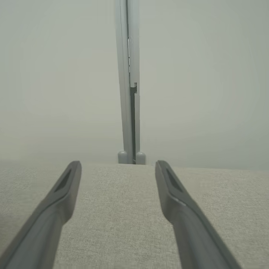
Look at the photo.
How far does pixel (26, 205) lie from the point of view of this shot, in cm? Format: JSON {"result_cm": 28.0}
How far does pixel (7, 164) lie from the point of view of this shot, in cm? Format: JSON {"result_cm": 43.9}
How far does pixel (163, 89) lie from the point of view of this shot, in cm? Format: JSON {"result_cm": 64.7}
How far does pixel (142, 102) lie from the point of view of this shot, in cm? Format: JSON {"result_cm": 67.3}
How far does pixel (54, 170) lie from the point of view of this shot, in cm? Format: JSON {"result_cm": 39.7}
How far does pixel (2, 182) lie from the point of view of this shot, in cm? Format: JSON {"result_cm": 35.0}
